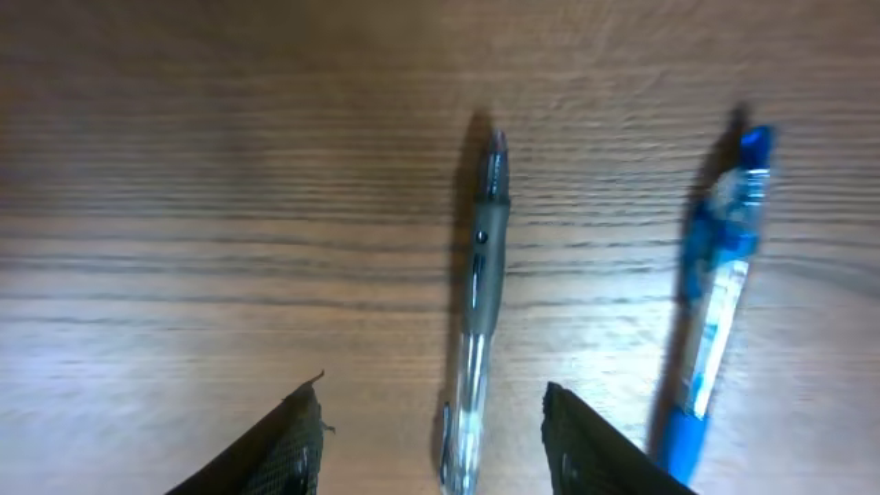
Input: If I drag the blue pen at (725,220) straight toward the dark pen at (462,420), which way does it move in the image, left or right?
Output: Left.
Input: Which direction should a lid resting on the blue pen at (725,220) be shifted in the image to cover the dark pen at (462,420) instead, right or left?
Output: Left.
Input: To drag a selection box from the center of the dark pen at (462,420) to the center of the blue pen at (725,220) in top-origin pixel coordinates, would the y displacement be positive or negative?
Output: Negative.
